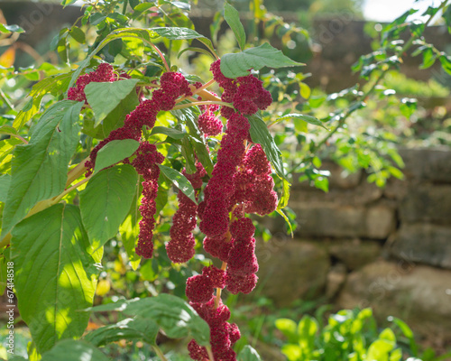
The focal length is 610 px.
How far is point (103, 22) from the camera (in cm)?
80.5
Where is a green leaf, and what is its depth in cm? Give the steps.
Location: (52, 273)
Endpoints: (50, 207), (65, 358)
Span in pixels = √((65 - 50)² + (358 - 207)²) = 152 px
Real span ≈ 15.6 cm
Depth = focal length · real span / span in pixels = 610 · 15.6 / 152 = 62.6 cm
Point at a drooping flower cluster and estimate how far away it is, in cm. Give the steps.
Location: (134, 132)
Endpoints: (109, 65), (149, 256)
Span in pixels = √((149 - 109)² + (256 - 65)²) = 195 px
Real span ≈ 20.6 cm
Depth = focal length · real span / span in pixels = 610 · 20.6 / 195 = 64.4 cm
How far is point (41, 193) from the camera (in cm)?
59.2
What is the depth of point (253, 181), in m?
0.680
